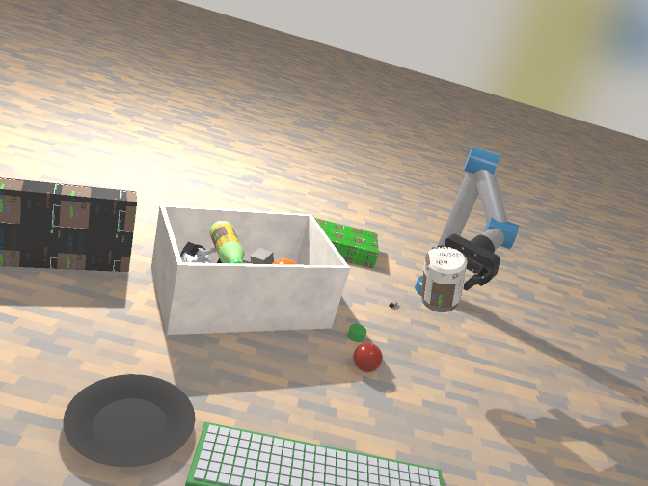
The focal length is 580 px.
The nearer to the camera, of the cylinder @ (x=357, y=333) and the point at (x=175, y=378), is the point at (x=175, y=378).
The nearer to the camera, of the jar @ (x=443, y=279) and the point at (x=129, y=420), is the point at (x=129, y=420).
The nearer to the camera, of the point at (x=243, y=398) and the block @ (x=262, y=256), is the point at (x=243, y=398).
